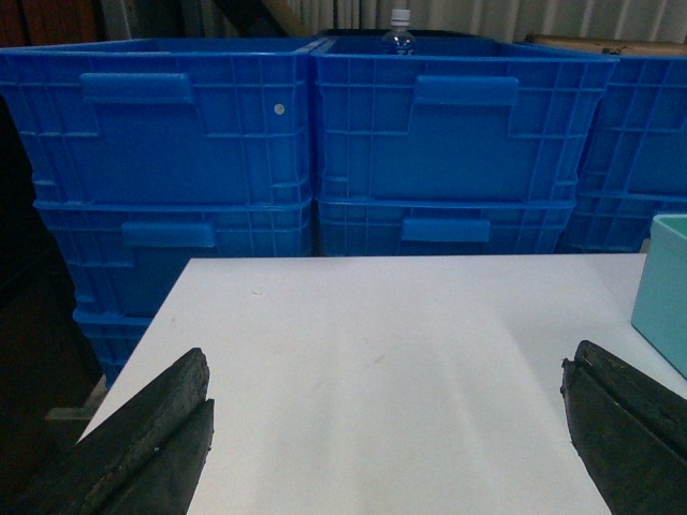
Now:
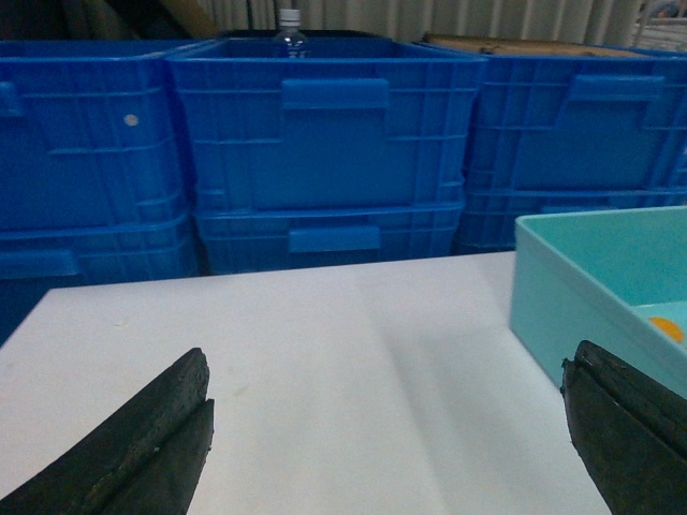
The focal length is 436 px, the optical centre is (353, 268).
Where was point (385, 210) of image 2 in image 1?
[498, 205]
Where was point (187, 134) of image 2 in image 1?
[320, 124]
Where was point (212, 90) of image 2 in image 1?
[351, 84]
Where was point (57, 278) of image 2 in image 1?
[196, 249]
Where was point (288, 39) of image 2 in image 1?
[396, 38]
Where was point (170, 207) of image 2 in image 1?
[299, 191]
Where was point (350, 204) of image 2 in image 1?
[464, 197]
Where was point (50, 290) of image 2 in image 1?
[192, 259]
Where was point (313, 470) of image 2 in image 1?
[458, 434]
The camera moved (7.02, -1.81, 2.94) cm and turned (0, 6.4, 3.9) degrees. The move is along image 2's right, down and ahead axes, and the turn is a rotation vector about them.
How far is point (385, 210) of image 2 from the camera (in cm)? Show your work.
Match in image 1: (498, 205)
Lens distortion: small
Without the rotation = (498, 205) rotated by (0, -6.4, -3.9) degrees = (441, 199)
Disparity in x = 441 - 385 = 56 px
Pixels from centre = 441 - 353 = 88 px
Depth = (focal length * move right - pixels from centre * move ahead) / disparity = (436 * 7.02 - 88 * 2.94) / 56 = (3060.72 - 258.72) / 56 = 2802 / 56 = 50.0 cm
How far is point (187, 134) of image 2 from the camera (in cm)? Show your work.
Match in image 1: (320, 124)
Lens distortion: small
Without the rotation = (320, 124) rotated by (0, -6.4, -3.9) degrees = (260, 126)
Disparity in x = 260 - 187 = 73 px
Pixels from centre = 260 - 353 = -93 px
Depth = (focal length * move right - pixels from centre * move ahead) / disparity = (436 * 7.02 - (-93) * 2.94) / 73 = (3060.72 - (-273.42)) / 73 = 3334.14 / 73 = 45.7 cm
